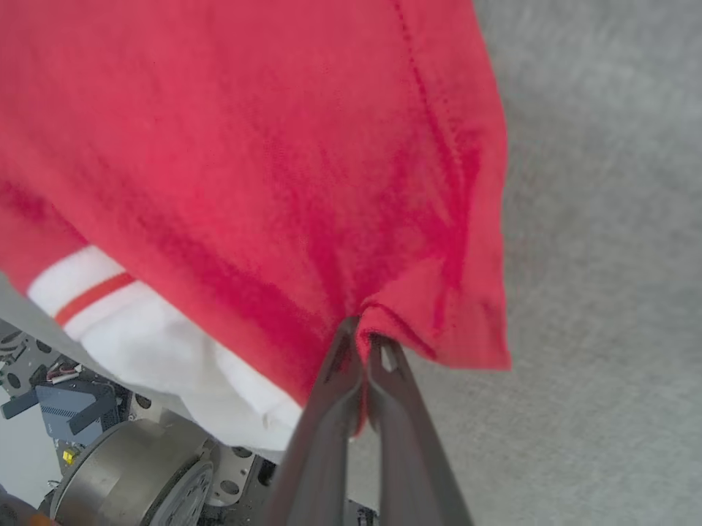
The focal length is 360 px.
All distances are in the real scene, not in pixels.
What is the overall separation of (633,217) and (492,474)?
0.11m

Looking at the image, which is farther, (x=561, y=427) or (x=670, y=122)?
(x=561, y=427)

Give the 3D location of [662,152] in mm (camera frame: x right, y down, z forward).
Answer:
(83, -30, 92)

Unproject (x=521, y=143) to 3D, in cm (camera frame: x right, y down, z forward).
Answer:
(4.7, -3.3, 9.9)

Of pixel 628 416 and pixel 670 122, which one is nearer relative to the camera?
pixel 670 122

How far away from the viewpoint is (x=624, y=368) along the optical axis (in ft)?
0.37

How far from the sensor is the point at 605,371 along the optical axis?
0.12 m

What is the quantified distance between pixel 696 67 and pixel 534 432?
12.2cm

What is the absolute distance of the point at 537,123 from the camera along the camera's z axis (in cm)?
9.7

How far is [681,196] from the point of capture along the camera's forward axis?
9.4 centimetres

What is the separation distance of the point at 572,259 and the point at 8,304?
25.4 cm

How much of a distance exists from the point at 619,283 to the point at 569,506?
9.7cm

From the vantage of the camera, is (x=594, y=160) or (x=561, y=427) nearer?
(x=594, y=160)

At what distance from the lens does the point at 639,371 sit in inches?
4.45

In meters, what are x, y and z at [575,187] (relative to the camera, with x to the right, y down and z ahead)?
(0.063, -0.021, 0.100)

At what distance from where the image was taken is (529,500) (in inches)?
5.64

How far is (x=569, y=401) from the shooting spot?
0.12 meters

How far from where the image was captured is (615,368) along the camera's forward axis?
0.12m

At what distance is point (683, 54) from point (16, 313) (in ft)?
0.93

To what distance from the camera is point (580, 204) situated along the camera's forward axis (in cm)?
10.1
